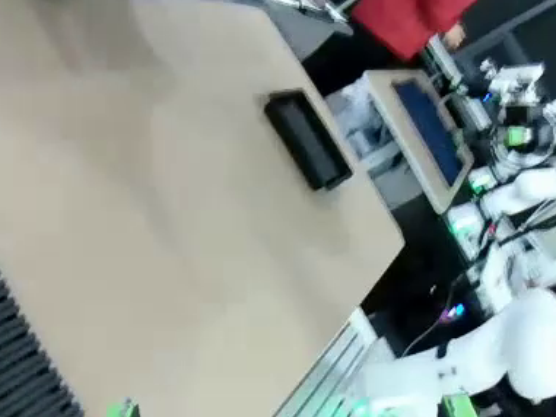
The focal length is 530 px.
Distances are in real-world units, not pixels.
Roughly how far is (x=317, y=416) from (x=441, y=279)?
1.24 meters

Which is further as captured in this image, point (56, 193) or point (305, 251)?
point (305, 251)

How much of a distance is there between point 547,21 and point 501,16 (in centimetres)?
42.3

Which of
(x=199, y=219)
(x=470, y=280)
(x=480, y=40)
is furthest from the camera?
(x=480, y=40)

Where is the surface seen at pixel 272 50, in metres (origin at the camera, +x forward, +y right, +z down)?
(1.027, -0.013, -0.317)

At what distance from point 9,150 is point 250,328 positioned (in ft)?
1.07

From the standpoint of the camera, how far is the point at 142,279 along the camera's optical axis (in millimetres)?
505

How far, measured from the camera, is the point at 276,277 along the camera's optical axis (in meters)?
0.68

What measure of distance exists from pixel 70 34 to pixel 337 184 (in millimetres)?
497

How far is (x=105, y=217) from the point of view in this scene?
505 millimetres

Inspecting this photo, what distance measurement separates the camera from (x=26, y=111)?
19.04 inches

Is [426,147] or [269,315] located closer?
[269,315]

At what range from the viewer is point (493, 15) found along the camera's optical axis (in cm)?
423.8

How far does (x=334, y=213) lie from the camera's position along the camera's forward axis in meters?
0.90

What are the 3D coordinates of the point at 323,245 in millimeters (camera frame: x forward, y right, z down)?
(817, 70, 57)

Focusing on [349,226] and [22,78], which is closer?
[22,78]

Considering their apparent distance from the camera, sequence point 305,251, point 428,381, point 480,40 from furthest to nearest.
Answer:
point 480,40 → point 428,381 → point 305,251

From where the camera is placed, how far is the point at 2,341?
1.103ft

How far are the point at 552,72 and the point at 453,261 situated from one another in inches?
125.67

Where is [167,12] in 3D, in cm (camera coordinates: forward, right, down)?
(78.8, -17.5, -31.3)

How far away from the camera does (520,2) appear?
409.4 centimetres

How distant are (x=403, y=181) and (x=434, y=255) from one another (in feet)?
1.01

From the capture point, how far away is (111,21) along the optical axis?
66.3cm
